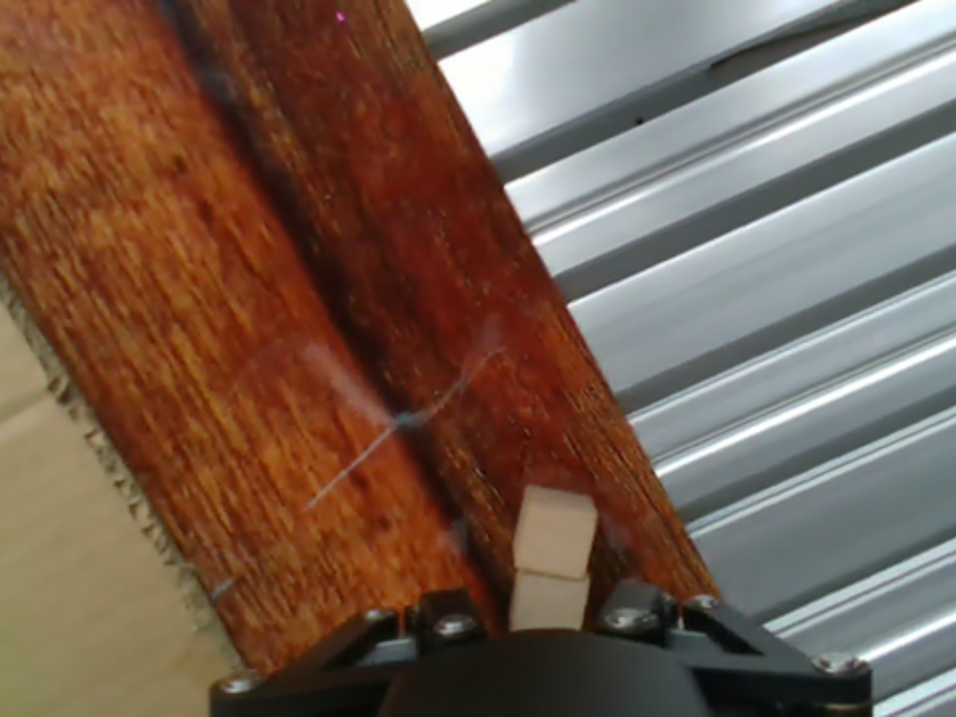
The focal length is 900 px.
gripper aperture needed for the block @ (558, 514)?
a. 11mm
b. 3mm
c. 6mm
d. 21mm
d. 21mm
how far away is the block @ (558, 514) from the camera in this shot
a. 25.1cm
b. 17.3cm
a. 25.1cm
